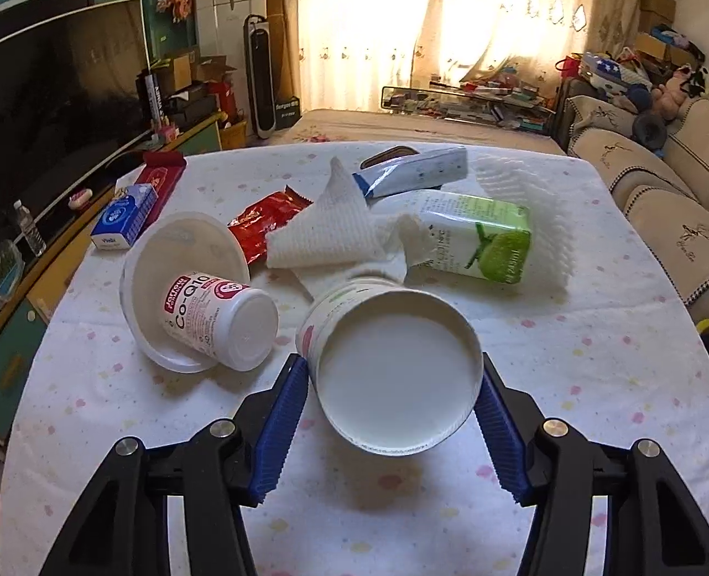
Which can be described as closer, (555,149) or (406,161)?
(406,161)

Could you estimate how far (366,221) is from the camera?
22.2cm

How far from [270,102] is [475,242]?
7.761 ft

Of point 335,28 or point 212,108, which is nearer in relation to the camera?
point 212,108

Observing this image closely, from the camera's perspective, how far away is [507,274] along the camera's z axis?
226mm

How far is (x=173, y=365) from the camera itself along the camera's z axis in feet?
0.556

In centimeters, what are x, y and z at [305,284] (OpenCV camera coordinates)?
(-3.4, -0.2, 23.6)

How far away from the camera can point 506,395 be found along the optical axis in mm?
88

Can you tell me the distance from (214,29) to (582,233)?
252.2 centimetres

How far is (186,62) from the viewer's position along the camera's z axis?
1.483m

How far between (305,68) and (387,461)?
113.36 inches

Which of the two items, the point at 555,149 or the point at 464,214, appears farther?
the point at 555,149

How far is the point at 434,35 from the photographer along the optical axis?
201.9cm

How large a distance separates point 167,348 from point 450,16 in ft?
9.154

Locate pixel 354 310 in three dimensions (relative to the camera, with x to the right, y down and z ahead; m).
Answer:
(0.000, 0.007, 0.105)

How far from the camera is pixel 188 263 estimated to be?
0.186 m

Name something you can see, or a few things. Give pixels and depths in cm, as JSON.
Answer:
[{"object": "red wrapper", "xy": [262, 219], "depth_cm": 28.1}, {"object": "white paper cup", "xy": [398, 385], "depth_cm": 10.1}, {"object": "blue-white packet", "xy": [420, 172], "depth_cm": 25.8}, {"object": "green carton", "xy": [475, 242], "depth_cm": 21.8}, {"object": "spotted tablecloth", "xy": [580, 358], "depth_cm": 19.1}, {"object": "white bowl", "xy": [182, 242], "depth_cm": 17.5}]

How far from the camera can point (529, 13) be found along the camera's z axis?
166.0cm
